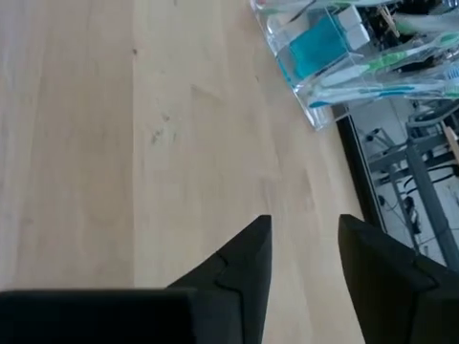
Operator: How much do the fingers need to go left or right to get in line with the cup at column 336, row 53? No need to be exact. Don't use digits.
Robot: Right: sixty millimetres
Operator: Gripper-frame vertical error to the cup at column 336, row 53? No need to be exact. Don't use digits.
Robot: Up: sixty-two millimetres
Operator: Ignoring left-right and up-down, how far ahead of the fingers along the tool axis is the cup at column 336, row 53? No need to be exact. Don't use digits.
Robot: Two hundred eighty-four millimetres
